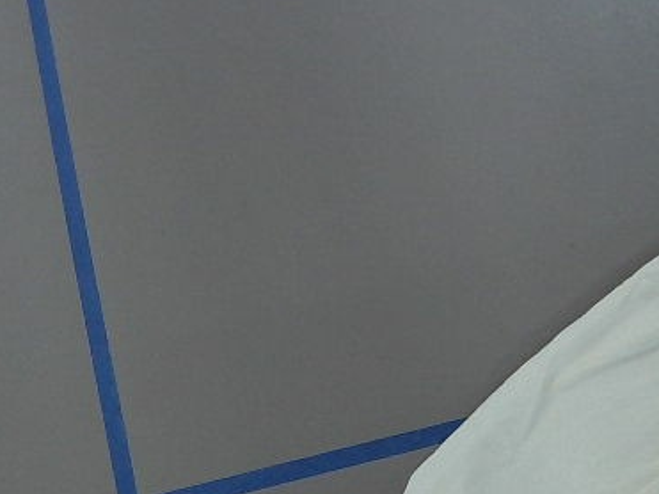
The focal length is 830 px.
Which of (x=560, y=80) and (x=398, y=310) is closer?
(x=398, y=310)

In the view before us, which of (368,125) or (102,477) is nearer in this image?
(102,477)

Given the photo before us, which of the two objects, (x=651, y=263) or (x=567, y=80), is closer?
(x=651, y=263)

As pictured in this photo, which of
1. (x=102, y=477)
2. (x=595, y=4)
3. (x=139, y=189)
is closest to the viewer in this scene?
(x=102, y=477)

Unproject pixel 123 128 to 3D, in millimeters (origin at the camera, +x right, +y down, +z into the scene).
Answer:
(-115, -66, 458)

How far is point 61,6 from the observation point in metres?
0.475

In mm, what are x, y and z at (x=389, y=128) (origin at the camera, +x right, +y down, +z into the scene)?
(33, -65, 461)

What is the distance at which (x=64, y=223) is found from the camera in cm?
44.5

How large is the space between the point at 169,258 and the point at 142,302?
28mm

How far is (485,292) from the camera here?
441 mm

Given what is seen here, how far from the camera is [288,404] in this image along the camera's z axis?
16.75 inches

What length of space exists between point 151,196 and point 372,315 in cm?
13.6

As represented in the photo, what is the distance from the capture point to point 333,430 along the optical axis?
1.387 ft

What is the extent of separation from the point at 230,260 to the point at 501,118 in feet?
0.556

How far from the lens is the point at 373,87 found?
466 mm

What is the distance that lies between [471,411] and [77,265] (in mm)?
222

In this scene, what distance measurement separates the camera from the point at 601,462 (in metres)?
0.418

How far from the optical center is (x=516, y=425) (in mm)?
419

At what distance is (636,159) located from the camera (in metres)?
0.459

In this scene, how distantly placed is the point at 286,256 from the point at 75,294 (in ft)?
0.376

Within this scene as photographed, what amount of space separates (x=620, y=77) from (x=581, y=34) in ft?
0.108

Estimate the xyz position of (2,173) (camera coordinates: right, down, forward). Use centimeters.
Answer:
(-18.0, -4.1, 45.1)

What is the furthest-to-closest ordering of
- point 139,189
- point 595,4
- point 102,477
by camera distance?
point 595,4 → point 139,189 → point 102,477
